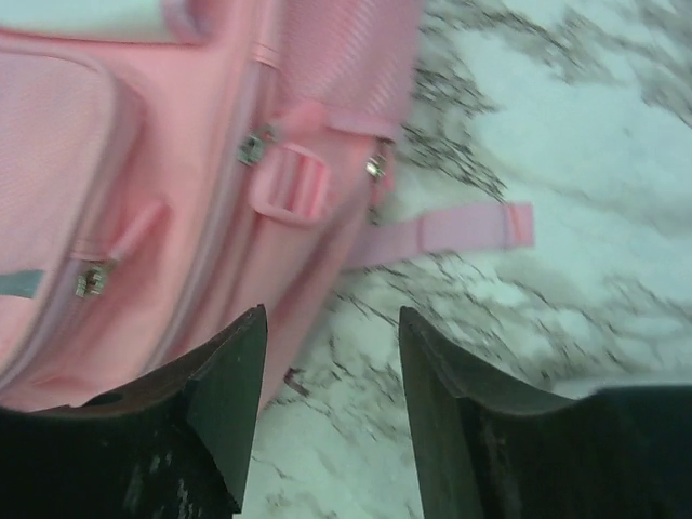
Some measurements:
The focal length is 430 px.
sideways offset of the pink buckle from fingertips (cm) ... left: 1.8
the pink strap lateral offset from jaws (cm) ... right: 6.4
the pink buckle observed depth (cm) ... 17.9
